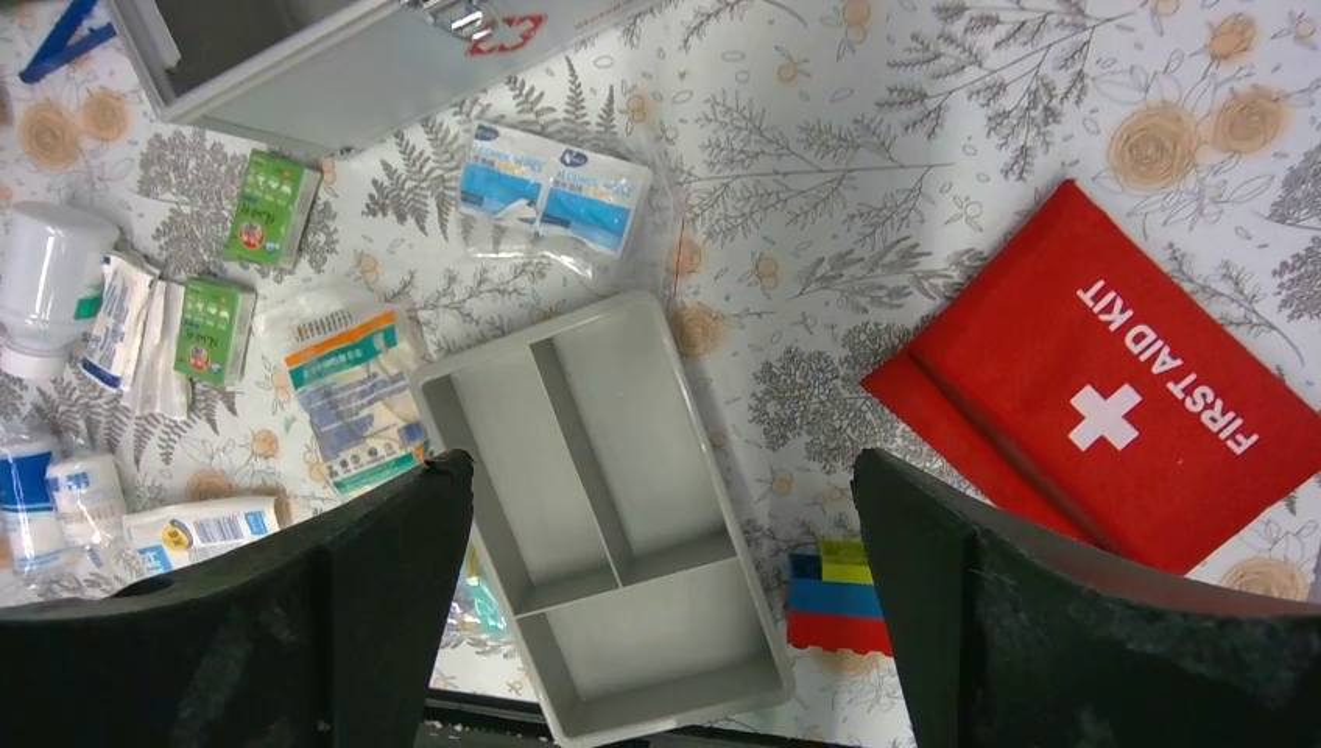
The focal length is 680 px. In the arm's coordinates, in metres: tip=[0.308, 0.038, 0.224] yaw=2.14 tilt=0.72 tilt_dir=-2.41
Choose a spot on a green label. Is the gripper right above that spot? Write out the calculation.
Green label: at (89, 304)
Going straight down, the gripper lands at: (726, 348)
Offset right in the picture ≈ -0.375 m
Offset up in the picture ≈ 0.024 m
Picture right, in the arm's axes = (cos(yaw), sin(yaw)) = (cos(2.14), sin(2.14)) = (-0.539, 0.842)
Picture up, in the arm's axes = (-sin(yaw), cos(yaw)) = (-0.842, -0.539)
Move = offset right · picture right + offset up · picture up = -0.375 · (-0.539, 0.842) + 0.024 · (-0.842, -0.539) = (0.182, -0.329) m
Target = tip + move = (0.308, 0.038) + (0.182, -0.329) = (0.490, -0.291) m
Distance to move = √(0.182² + (-0.329)²) = 0.376 m
Lined up (within 0.02 m)? 0.376 ≥ 0.02, so no
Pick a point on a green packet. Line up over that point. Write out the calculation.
Green packet: at (278, 194)
Going straight down, the gripper lands at: (726, 348)
Offset right in the picture ≈ -0.245 m
Offset up in the picture ≈ 0.084 m
Picture right, in the arm's axes = (cos(yaw), sin(yaw)) = (cos(2.14), sin(2.14)) = (-0.539, 0.842)
Picture up, in the arm's axes = (-sin(yaw), cos(yaw)) = (-0.842, -0.539)
Move = offset right · picture right + offset up · picture up = -0.245 · (-0.539, 0.842) + 0.084 · (-0.842, -0.539) = (0.061, -0.252) m
Target = tip + move = (0.308, 0.038) + (0.061, -0.252) = (0.369, -0.214) m
Distance to move = √(0.061² + (-0.252)²) = 0.259 m
Lined up to begin with (within 0.02 m)? 0.259 ≥ 0.02, so no
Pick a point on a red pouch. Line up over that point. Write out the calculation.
Red pouch: at (1084, 393)
Going straight down, the gripper lands at: (726, 348)
Offset right in the picture ≈ 0.176 m
Offset up in the picture ≈ -0.018 m
Picture right, in the arm's axes = (cos(yaw), sin(yaw)) = (cos(2.14), sin(2.14)) = (-0.539, 0.842)
Picture up, in the arm's axes = (-sin(yaw), cos(yaw)) = (-0.842, -0.539)
Move = offset right · picture right + offset up · picture up = 0.176 · (-0.539, 0.842) + (-0.018) · (-0.842, -0.539) = (-0.080, 0.158) m
Target = tip + move = (0.308, 0.038) + (-0.080, 0.158) = (0.228, 0.196) m
Distance to move = √((-0.080)² + 0.158²) = 0.177 m
Lined up to begin with (within 0.02 m)? 0.177 ≥ 0.02, so no
